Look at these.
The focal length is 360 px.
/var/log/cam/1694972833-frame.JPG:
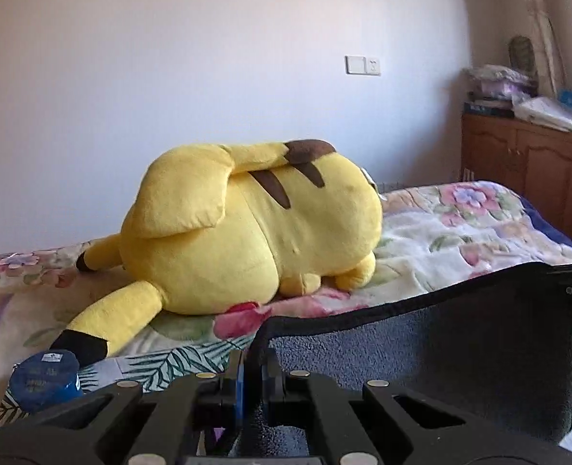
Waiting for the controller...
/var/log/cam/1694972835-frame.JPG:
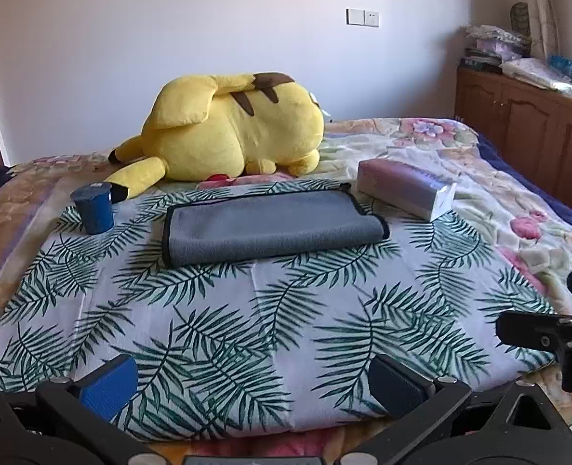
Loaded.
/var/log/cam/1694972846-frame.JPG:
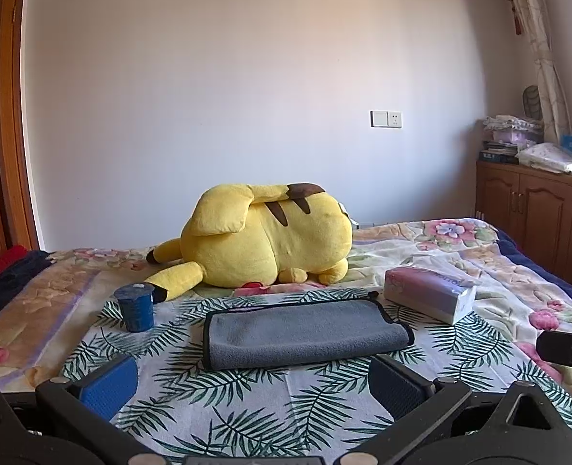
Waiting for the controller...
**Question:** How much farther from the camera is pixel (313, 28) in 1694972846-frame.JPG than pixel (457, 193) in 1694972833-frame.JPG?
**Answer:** 71.4 cm.

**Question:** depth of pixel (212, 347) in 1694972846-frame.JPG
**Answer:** 43.3 cm.

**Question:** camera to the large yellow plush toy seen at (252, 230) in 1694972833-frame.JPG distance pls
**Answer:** 45.7 cm.

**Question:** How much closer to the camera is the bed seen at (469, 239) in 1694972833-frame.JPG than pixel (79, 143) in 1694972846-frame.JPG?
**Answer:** 91.6 cm.

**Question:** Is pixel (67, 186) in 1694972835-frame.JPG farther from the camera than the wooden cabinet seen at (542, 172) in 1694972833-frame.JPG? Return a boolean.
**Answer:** False

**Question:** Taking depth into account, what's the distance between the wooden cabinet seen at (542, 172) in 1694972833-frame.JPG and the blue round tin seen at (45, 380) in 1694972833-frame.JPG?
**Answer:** 162.8 cm.

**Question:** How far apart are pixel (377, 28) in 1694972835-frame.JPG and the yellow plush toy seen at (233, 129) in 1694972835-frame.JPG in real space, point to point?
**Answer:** 129.9 cm.

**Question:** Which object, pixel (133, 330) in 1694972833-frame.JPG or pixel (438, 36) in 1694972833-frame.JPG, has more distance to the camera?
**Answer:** Pixel (438, 36) in 1694972833-frame.JPG.

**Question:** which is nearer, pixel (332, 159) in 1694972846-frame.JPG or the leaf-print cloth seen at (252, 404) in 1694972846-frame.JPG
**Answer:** The leaf-print cloth seen at (252, 404) in 1694972846-frame.JPG.

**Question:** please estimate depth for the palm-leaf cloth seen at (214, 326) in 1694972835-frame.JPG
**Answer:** 33.1 cm.

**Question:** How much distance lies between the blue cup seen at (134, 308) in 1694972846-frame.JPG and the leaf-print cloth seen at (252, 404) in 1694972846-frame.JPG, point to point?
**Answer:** 25.8 cm.

